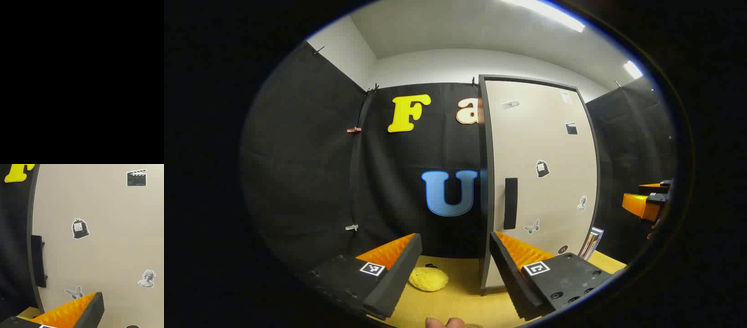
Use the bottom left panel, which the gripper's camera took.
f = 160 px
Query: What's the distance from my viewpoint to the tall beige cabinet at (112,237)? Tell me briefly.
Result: About 0.344 meters.
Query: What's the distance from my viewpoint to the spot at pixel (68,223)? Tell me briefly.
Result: About 0.372 meters.
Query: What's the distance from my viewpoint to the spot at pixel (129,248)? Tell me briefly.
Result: About 0.334 meters.
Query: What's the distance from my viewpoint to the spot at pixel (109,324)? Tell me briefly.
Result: About 0.384 meters.
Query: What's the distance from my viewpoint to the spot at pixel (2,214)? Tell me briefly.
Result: About 0.965 meters.
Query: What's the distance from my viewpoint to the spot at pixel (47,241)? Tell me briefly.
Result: About 0.395 meters.
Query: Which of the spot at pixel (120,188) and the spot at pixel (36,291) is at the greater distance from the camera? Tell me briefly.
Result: The spot at pixel (36,291).
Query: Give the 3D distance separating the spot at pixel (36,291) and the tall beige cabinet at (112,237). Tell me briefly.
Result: Close to 0.278 meters.
